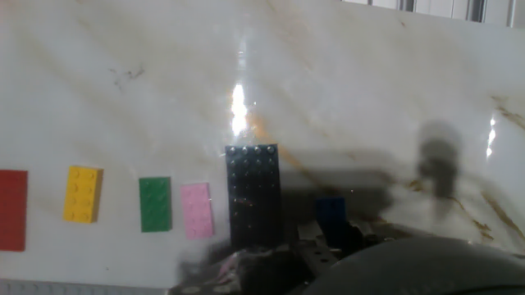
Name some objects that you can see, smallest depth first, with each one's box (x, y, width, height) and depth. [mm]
- yellow lego brick: [63, 166, 40, 57]; 214 mm
- red lego brick: [0, 170, 28, 82]; 217 mm
- green lego brick: [139, 177, 32, 56]; 218 mm
- pink lego brick: [180, 183, 33, 56]; 219 mm
- black lego brick: [226, 144, 57, 106]; 226 mm

